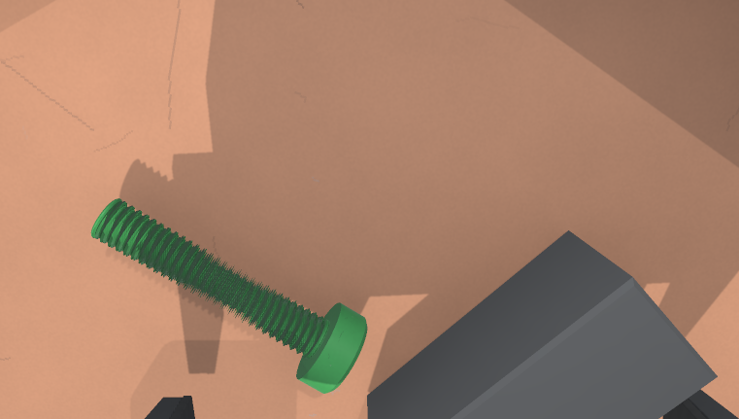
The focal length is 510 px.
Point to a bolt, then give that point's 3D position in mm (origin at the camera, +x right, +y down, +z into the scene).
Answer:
(269, 311), at (-22, 22, 109)

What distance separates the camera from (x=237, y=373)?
0.126 meters

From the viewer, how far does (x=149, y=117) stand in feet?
0.362

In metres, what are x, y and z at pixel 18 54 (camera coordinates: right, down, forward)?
(-0.074, -0.033, 0.107)

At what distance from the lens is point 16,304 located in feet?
0.396

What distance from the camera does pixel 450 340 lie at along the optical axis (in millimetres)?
118

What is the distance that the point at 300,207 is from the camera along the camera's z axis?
0.116 metres

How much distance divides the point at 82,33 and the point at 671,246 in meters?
0.139

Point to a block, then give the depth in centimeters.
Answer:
[544, 364], 9.3 centimeters

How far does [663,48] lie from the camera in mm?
109

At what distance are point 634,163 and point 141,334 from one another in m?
0.122

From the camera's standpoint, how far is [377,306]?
122 mm

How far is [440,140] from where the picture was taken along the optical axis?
11.3 cm

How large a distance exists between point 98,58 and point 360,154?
59 mm

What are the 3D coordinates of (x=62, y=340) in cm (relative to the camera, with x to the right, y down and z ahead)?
(-7.5, 3.2, 12.3)

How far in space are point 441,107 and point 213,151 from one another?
51mm
